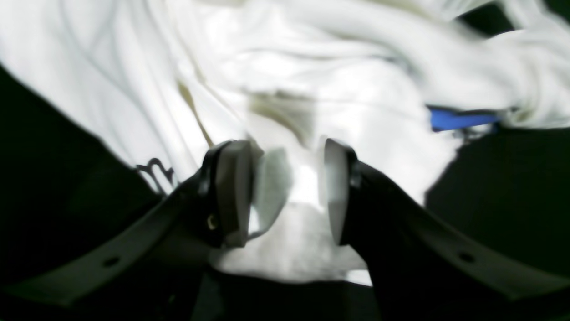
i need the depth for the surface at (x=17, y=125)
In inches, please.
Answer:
5.9
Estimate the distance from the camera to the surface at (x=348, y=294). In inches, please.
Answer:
6.4
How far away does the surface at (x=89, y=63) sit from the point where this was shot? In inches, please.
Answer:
5.1
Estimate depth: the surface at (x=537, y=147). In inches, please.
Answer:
7.5
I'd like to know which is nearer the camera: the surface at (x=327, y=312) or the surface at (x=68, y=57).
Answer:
surface at (x=68, y=57)
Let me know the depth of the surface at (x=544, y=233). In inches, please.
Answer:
7.1
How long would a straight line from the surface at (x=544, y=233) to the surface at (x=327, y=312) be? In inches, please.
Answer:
6.8
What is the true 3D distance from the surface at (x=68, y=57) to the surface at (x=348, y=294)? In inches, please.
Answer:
8.4
